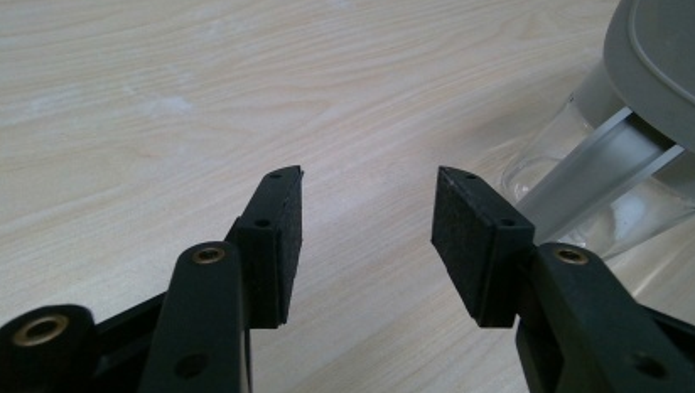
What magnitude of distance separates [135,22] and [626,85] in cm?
28.3

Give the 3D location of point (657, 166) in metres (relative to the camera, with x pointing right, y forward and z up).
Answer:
(0.103, 0.121, 0.010)

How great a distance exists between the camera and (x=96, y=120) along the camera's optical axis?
200mm

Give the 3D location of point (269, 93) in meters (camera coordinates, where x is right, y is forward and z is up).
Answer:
(-0.050, 0.233, 0.066)

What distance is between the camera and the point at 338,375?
15.1 centimetres

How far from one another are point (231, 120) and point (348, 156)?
0.072 metres

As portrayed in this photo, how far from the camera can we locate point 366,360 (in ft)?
0.512

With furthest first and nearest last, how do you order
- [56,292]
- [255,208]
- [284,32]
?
1. [284,32]
2. [56,292]
3. [255,208]

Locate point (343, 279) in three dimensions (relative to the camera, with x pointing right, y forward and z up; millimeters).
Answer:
(-2, 174, -39)

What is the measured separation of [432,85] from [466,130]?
0.149 feet

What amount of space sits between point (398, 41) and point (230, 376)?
0.942 ft

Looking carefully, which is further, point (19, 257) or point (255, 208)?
point (19, 257)

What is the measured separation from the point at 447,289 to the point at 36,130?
0.747 feet

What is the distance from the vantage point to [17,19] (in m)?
0.232

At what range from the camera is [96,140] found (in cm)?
19.3

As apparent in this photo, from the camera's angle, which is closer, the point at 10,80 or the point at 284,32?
the point at 10,80

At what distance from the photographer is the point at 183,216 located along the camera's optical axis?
178 millimetres

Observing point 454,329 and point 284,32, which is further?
point 284,32

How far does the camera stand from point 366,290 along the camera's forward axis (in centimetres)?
17.3

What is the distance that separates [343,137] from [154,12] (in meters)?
0.169

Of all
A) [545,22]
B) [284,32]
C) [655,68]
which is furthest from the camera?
[545,22]

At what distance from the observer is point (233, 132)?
211 millimetres

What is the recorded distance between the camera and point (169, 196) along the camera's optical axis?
0.598 ft
